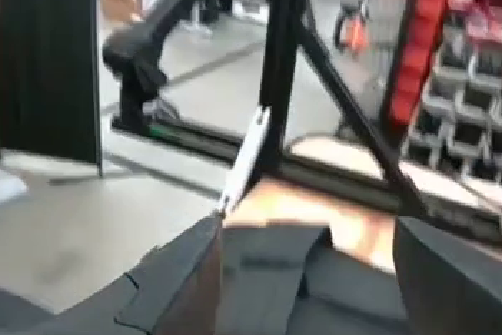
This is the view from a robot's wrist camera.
| lateral correction for the black slides @ 325,304 | right by 4.9 centimetres |
| up/down move to align with the black slides @ 325,304 (tool frame) | down by 22.9 centimetres |
